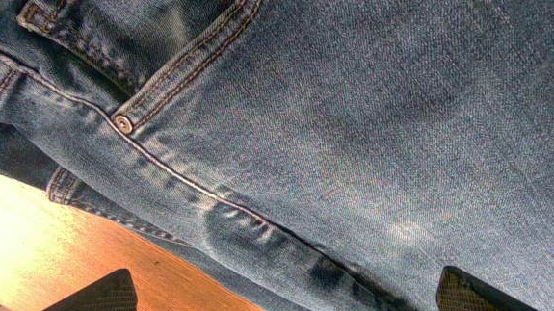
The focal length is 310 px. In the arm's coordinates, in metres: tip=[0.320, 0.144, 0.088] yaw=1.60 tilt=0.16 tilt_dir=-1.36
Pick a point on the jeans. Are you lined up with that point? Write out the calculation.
Jeans: pixel (366, 125)
Spot straight below the gripper: (306, 194)
Error right in the picture: about 0.022 m
Error up in the picture: about 0.036 m
Picture right, in the arm's axes = (cos(yaw), sin(yaw)) = (cos(1.60), sin(1.60)) = (-0.029, 1.000)
Picture up, in the arm's axes = (-sin(yaw), cos(yaw)) = (-1.000, -0.029)
Move = error right * picture right + error up * picture up = 0.022 * (-0.029, 1.000) + 0.036 * (-1.000, -0.029) = (-0.037, 0.021) m
New position = tip + move = (0.320, 0.144) + (-0.037, 0.021) = (0.283, 0.165) m
Length of the move = sqrt((-0.037)^2 + 0.021^2) = 0.043 m
Lined up (within 0.02 m)? 0.043 >= 0.02, so no
